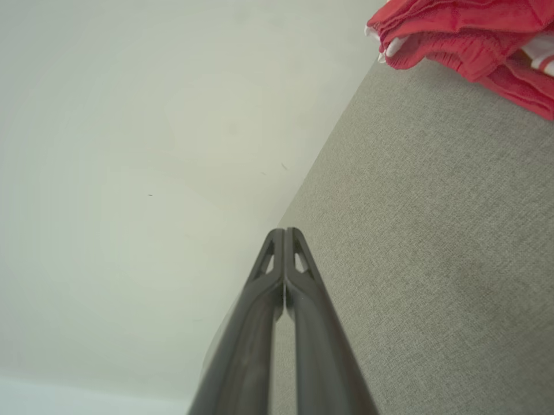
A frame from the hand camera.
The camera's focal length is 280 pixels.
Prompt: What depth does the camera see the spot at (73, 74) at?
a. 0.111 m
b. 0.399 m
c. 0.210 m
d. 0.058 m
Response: b.

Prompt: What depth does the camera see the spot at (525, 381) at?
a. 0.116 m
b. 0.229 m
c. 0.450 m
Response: a.

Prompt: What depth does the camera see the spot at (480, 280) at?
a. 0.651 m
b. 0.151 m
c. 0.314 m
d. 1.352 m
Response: b.

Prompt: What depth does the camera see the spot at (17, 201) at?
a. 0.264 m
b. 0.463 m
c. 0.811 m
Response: b.

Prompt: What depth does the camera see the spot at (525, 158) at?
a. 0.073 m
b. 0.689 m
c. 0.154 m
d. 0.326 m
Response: c.

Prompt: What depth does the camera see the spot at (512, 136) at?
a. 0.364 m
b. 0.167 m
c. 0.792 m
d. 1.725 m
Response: b.

